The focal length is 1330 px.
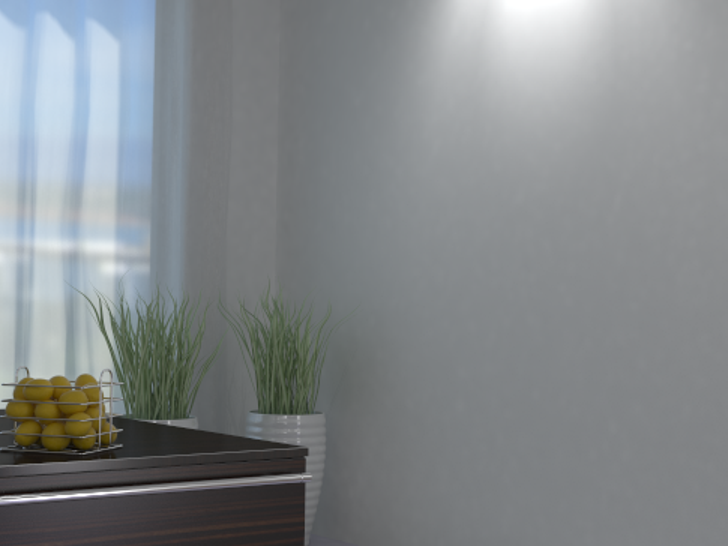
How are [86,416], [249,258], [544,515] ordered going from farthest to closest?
[249,258], [544,515], [86,416]

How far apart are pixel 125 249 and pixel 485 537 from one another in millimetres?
2235

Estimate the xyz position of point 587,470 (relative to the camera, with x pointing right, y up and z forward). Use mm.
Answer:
(905, -800, 5422)

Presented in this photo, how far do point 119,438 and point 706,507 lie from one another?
8.80 feet

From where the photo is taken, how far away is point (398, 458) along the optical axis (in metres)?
6.34

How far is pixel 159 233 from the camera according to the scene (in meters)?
6.63

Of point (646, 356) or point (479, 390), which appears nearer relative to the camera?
point (646, 356)

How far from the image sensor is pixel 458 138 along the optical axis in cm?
608

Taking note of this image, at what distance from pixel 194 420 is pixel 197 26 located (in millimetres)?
2103

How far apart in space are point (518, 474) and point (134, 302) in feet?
6.98

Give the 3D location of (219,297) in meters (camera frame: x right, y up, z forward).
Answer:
(-0.71, -0.12, 6.53)

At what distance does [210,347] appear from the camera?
6.80 metres

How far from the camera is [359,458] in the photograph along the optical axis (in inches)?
259

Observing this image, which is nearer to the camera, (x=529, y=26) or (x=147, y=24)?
(x=529, y=26)

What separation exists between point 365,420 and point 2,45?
2487 mm

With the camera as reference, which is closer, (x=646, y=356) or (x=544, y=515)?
(x=646, y=356)

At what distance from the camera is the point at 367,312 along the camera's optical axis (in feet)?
21.5

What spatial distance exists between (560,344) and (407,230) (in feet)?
3.64

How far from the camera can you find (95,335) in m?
6.44

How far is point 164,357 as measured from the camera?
5941mm

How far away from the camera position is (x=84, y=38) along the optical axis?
21.1ft

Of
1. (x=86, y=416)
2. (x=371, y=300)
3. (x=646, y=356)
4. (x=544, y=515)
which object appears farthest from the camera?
(x=371, y=300)

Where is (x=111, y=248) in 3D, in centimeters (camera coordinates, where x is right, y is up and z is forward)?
(-123, 12, 645)
